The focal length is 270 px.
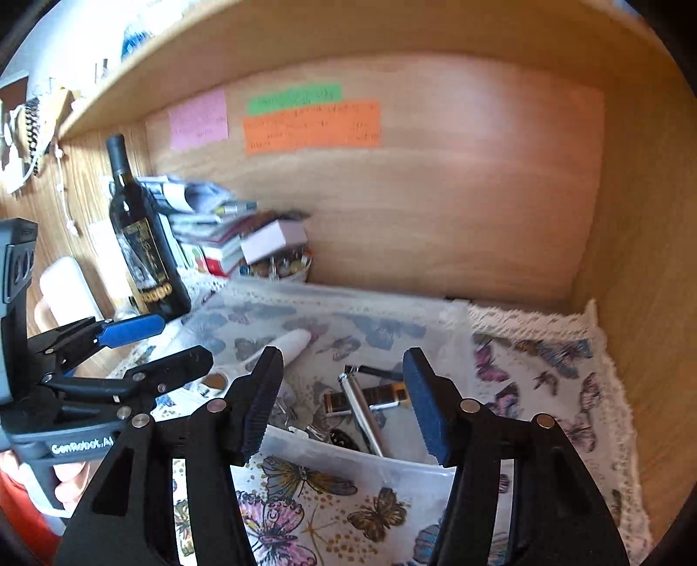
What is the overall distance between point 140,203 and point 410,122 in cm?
35.9

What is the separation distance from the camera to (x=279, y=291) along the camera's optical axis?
1.069ft

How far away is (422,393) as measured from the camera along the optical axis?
88 mm

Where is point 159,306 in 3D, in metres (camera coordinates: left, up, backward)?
(0.267, -0.026, -0.326)

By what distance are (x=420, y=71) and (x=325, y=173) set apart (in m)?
0.192

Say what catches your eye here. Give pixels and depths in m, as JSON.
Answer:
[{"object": "box", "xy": [392, 466], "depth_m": 0.123}, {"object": "brown striped tube", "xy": [370, 399], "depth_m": 0.224}]

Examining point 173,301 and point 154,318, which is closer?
point 154,318

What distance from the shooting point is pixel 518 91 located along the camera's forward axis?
20.3 centimetres

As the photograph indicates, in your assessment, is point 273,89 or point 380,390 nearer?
point 380,390

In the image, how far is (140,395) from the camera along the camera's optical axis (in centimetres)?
8.7

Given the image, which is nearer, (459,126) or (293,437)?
(293,437)

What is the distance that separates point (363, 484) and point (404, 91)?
1.329 feet

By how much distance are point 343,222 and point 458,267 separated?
179 mm

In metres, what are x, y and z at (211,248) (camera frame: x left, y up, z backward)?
(0.181, 0.055, -0.339)

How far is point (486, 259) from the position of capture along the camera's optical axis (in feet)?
1.120

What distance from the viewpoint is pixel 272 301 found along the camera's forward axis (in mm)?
351

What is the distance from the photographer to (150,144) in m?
0.386

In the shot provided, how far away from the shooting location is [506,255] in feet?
1.073
